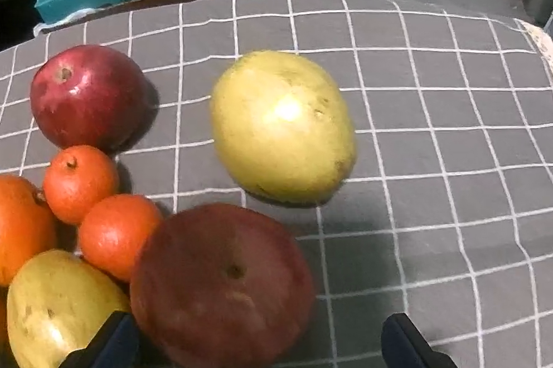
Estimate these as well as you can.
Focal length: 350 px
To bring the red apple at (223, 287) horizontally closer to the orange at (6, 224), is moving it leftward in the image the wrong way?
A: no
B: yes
A
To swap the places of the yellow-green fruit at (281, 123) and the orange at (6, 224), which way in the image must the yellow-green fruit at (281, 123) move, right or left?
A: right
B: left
B
